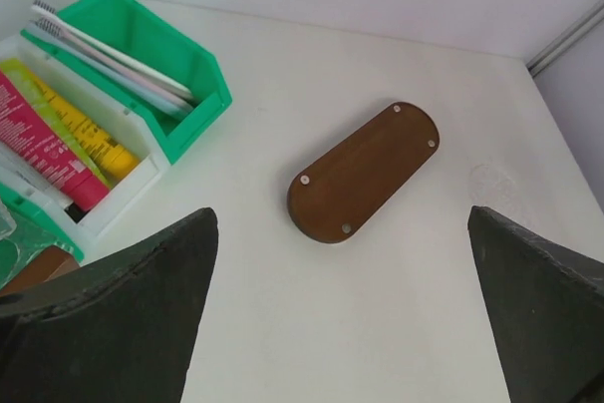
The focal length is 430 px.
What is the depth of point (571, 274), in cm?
8.5
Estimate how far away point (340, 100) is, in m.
0.660
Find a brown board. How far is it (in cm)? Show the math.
Position in the image: (341, 189)
Edges: (337, 146), (389, 198)
Span in pixels = √((389 − 337)² + (198 − 146)²) = 74 px
True span ≈ 9.9 cm
Depth = focal length × true span / span in pixels = 430 × 9.9 / 74 = 57.5 cm
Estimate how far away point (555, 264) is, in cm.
9.1
